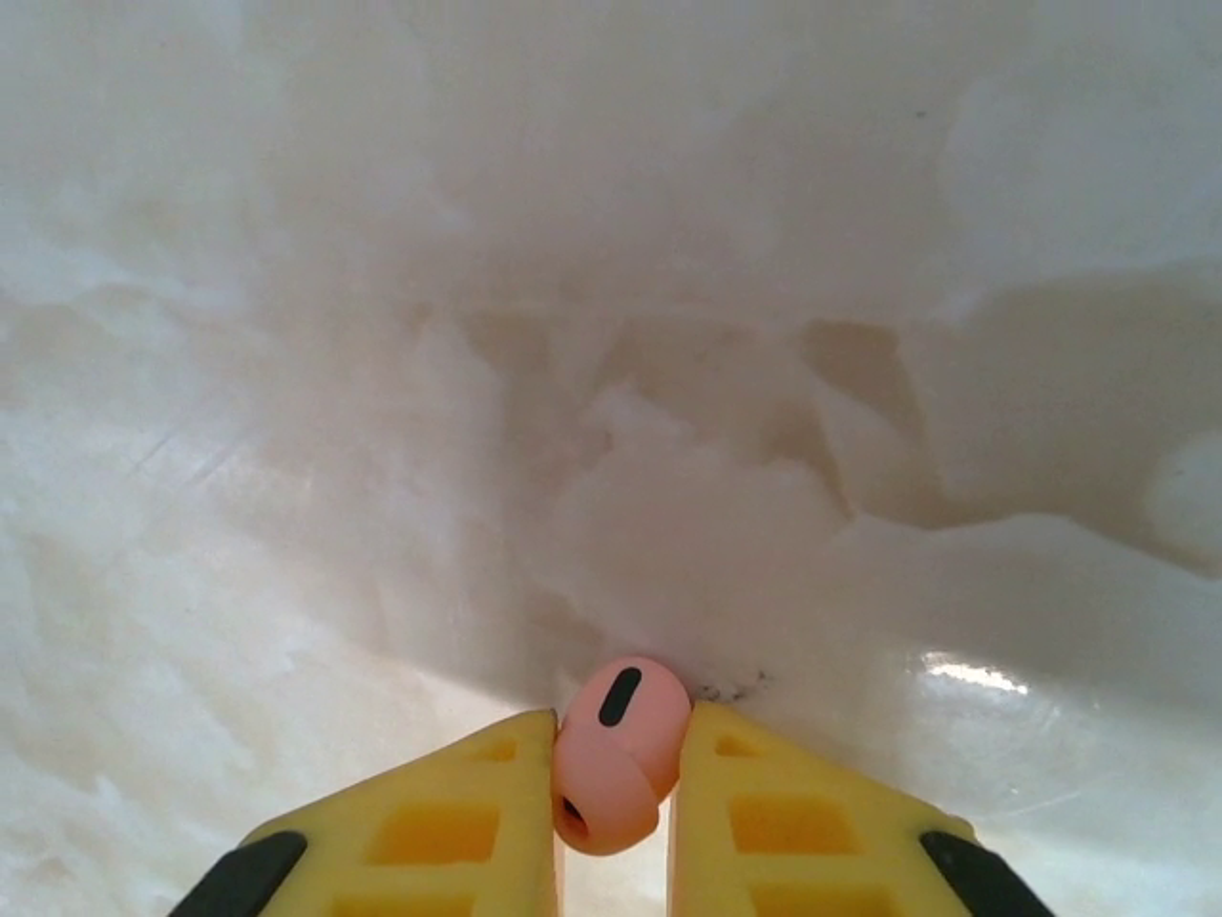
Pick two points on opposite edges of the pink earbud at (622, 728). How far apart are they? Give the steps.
Real span: about 2.2 cm
Edge pixels: (596, 855), (637, 658)
Span in the image = sqrt((637 - 596)^2 + (855 - 658)^2) = 201 px
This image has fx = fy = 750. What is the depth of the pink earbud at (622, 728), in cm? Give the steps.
Distance from the camera = focal length * real span / span in the image = 750 * 2.2 / 201 = 8.2 cm
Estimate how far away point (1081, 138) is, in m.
0.063
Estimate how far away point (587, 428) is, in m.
0.084
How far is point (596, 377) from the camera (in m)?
0.082
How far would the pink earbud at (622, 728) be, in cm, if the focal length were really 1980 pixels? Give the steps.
Distance from the camera = focal length * real span / span in the image = 1980 * 2.2 / 201 = 21.7 cm
